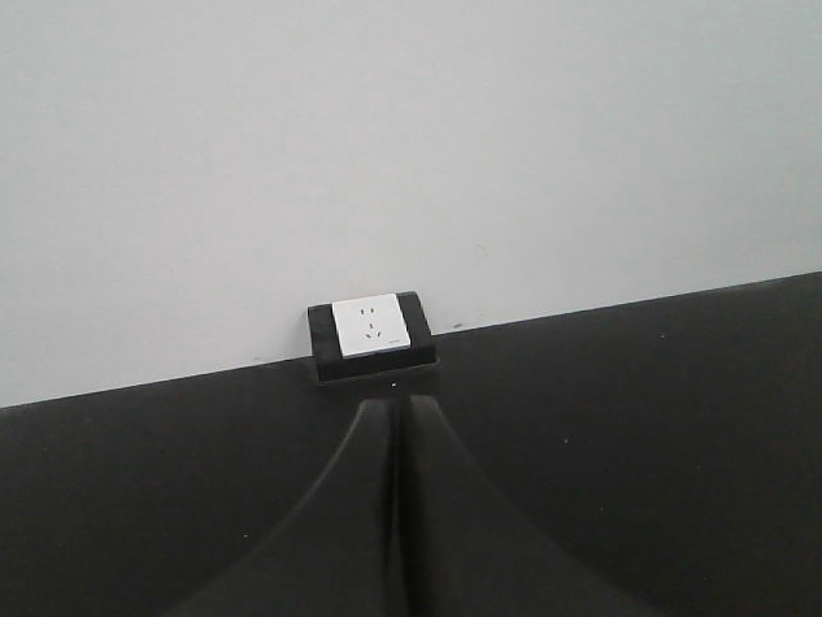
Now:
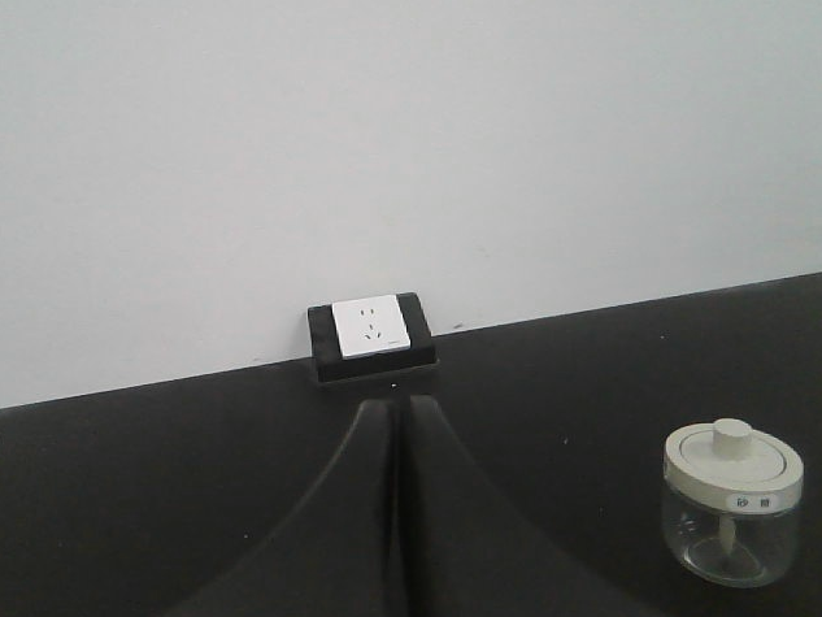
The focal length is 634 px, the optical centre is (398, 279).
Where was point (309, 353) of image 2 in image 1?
[309, 353]
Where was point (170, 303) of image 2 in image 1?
[170, 302]
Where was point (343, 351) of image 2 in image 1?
[343, 350]
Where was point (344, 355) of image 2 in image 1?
[344, 354]
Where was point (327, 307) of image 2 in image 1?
[327, 306]
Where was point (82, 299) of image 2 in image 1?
[81, 298]
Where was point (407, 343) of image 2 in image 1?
[407, 342]
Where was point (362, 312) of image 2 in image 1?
[362, 311]
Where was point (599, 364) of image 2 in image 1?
[599, 363]
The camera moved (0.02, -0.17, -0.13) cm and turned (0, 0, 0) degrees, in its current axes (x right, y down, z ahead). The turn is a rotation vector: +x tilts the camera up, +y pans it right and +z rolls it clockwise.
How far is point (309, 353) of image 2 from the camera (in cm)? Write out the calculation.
In image 1: (309, 353)
Lens distortion: small
Corrected for the turn = (309, 353) rotated by (0, 0, 0) degrees = (309, 353)
Disparity in x = 309 − 309 = 0 px, too small to triangulate
Depth by eye ≈ 84.6 cm
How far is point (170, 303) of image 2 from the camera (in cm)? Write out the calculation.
In image 1: (170, 302)
Lens distortion: small
Corrected for the turn = (170, 302) rotated by (0, 0, 0) degrees = (170, 302)
Disparity in y = 302 − 303 = -1 px, too small to triangulate
Depth by eye ≈ 78.6 cm
